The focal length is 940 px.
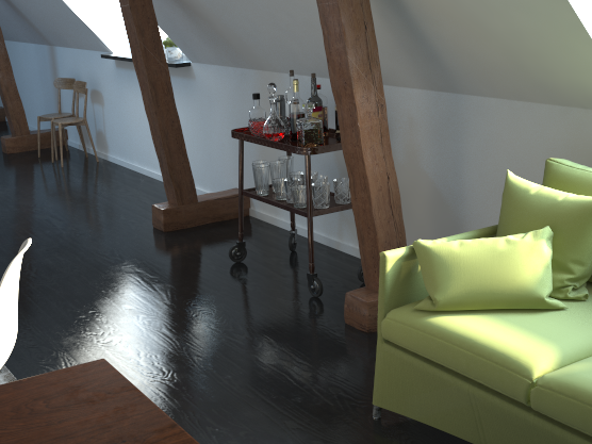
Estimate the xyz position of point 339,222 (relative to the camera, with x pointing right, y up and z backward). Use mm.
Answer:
(235, -1, -5288)

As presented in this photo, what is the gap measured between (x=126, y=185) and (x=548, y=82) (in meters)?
4.14

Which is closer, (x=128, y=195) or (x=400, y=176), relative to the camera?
(x=400, y=176)

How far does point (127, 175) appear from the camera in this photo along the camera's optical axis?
7563 millimetres

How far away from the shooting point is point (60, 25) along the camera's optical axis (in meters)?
8.07

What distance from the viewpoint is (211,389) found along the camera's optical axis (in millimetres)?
3633

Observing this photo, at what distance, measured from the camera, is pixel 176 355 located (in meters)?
3.97

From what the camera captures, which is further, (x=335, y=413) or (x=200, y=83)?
(x=200, y=83)

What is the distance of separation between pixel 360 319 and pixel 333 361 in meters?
0.35

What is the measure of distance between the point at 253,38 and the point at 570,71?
2217 millimetres

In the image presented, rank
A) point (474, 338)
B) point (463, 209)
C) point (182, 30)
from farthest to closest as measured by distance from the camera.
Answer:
point (182, 30), point (463, 209), point (474, 338)

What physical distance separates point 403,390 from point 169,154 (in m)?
2.95

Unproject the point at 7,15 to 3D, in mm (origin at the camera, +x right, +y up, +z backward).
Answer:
(-2852, 2052, -9161)

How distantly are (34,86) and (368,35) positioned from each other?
667 centimetres

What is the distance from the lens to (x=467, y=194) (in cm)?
436

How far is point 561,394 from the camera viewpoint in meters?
2.62

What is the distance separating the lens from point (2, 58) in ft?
28.2

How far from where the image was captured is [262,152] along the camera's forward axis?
5876 mm

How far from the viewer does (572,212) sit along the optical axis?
3136mm

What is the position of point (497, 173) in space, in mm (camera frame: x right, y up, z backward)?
(862, 210, -4177)

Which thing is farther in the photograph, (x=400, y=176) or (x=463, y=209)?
(x=400, y=176)

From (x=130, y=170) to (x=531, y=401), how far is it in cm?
549

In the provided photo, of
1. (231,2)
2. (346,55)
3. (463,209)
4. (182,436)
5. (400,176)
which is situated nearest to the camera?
(182,436)
